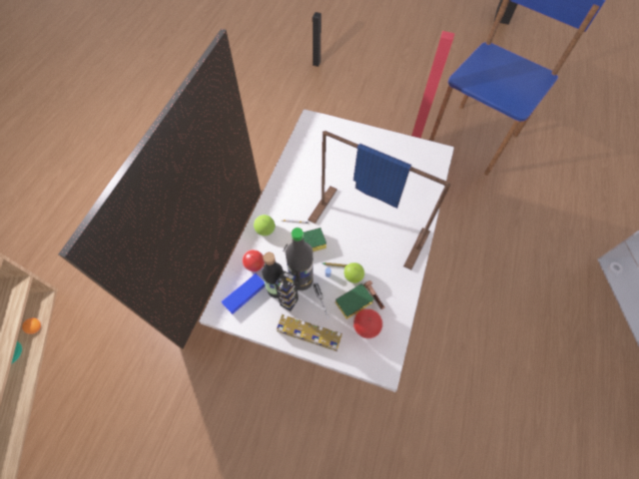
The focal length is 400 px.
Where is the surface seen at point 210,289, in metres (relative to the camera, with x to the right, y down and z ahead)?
(-0.536, 0.247, 1.966)

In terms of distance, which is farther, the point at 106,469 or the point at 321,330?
the point at 106,469

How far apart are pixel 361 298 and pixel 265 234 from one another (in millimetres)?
369

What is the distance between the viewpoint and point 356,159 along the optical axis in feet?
3.519

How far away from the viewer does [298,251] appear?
3.402ft

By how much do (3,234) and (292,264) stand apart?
6.360ft

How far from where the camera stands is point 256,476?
1.622 meters

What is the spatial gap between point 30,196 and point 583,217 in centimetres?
308.6

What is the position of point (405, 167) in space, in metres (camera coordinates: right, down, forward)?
(0.216, -0.181, 1.004)

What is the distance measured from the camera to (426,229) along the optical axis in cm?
117.2

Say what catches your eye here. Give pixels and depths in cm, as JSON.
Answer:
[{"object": "bottle", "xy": [271, 272], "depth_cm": 107.5}, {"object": "box", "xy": [287, 290], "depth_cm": 104.6}, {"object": "block", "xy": [244, 293], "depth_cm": 119.8}]

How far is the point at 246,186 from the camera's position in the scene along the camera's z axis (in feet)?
6.642

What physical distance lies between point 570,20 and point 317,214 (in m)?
1.593

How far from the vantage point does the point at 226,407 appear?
1.743m

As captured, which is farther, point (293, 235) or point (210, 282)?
point (210, 282)

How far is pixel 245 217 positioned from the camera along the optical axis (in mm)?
2143

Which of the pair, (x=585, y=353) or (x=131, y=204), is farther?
(x=585, y=353)

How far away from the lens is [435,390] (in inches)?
70.10
